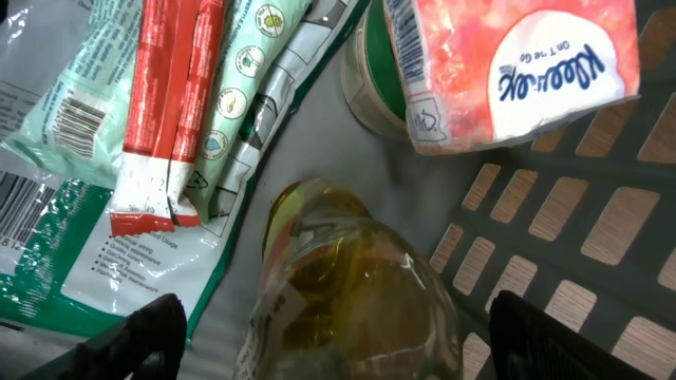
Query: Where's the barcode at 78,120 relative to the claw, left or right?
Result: Left
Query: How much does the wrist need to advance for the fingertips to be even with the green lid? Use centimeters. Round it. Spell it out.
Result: Six centimetres
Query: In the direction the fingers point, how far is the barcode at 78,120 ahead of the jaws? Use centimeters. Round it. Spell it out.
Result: Six centimetres
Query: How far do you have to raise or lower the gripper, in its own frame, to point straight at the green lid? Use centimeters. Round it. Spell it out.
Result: Up six centimetres
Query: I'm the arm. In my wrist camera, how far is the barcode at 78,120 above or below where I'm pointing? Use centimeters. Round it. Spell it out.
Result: Up four centimetres
